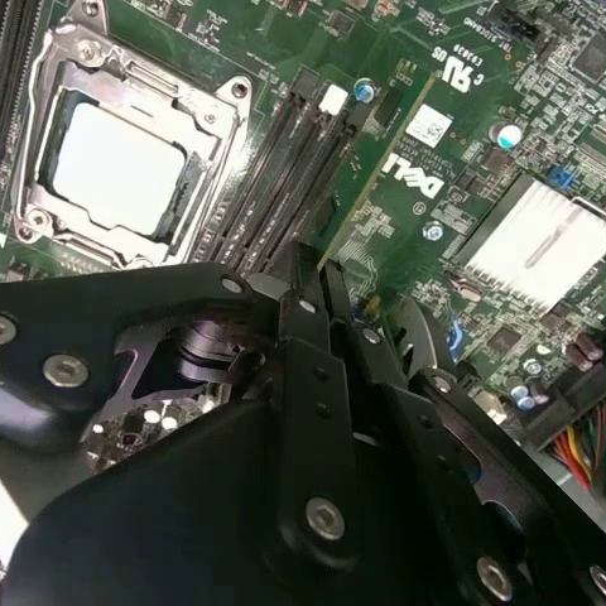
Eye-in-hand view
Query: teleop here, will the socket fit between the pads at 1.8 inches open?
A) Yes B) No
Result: B
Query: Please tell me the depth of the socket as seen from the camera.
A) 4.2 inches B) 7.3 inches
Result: B
